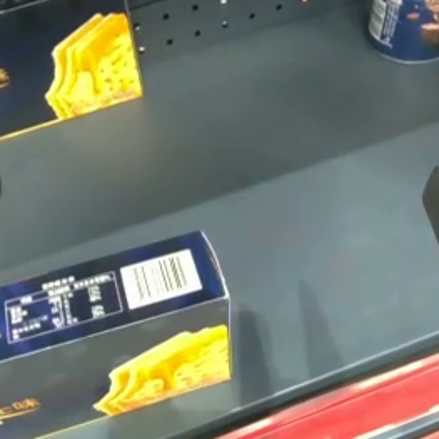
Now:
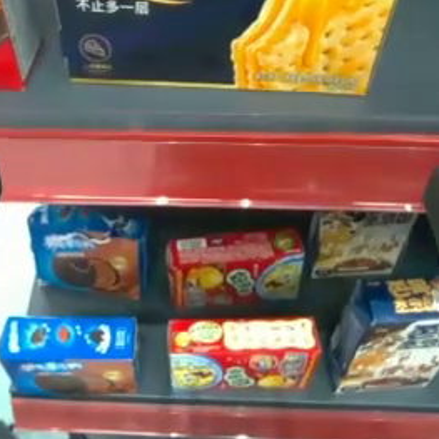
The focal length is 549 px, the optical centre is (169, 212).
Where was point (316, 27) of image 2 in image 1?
[165, 377]
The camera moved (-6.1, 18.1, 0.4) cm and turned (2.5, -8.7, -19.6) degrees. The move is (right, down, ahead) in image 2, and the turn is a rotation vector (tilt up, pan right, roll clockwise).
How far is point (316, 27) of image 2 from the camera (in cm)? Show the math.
In image 1: (165, 377)
Lens distortion: small
With the camera's turn undone = (165, 377) rotated by (-2.5, 8.7, 19.6) degrees = (187, 407)
Disparity in y = 407 − 27 = 380 px
Pixels from centre = 407 − 212 = 195 px
Depth = (focal length × move down − pixels from centre × move ahead) ÷ disparity = (549 × 18.1 − 195 × 0.4) ÷ 380 = (9936.9 − 78) ÷ 380 = 9858.9 ÷ 380 = 25.9 cm
